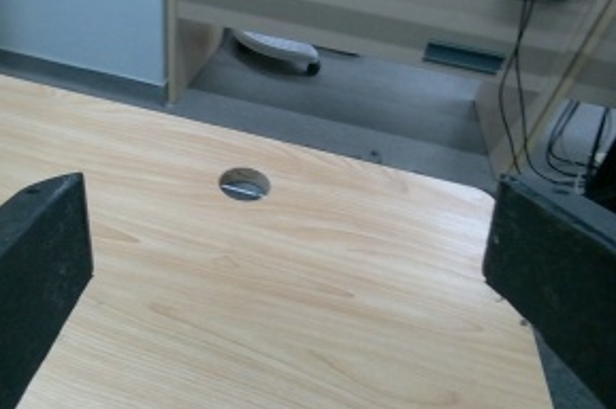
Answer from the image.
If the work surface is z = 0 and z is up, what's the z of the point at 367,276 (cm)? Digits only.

0.0

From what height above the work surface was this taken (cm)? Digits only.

28.7

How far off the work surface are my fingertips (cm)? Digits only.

21.3

